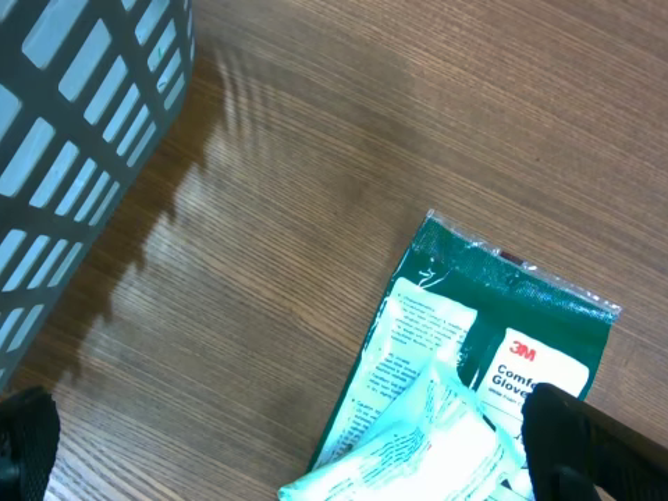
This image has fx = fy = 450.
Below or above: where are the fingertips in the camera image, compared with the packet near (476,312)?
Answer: Below.
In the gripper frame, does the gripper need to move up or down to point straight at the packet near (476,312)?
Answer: Down.
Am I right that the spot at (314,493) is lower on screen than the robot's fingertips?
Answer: Yes.
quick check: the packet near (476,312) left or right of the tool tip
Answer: Right.
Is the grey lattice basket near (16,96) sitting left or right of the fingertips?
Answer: Left.
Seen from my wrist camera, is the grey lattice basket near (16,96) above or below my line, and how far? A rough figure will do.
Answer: 6 cm up.
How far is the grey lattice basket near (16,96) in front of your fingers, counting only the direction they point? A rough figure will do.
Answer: 6 cm.
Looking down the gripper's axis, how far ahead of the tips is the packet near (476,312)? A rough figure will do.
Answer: 16 cm.
